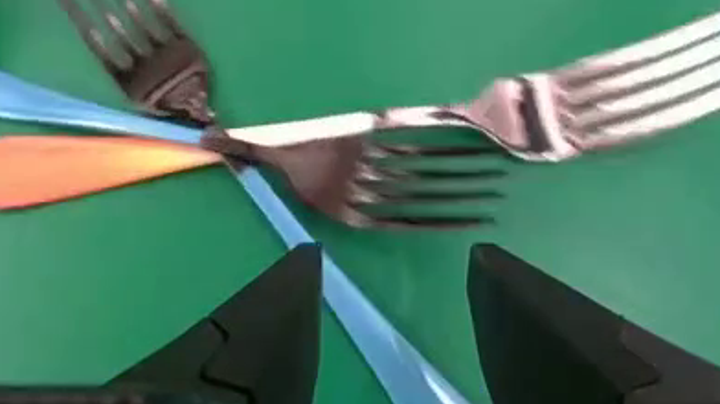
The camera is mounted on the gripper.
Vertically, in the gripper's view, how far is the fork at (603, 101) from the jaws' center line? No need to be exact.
Up 15 millimetres
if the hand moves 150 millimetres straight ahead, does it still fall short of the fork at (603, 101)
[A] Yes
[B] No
B
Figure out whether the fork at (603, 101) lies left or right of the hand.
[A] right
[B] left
A
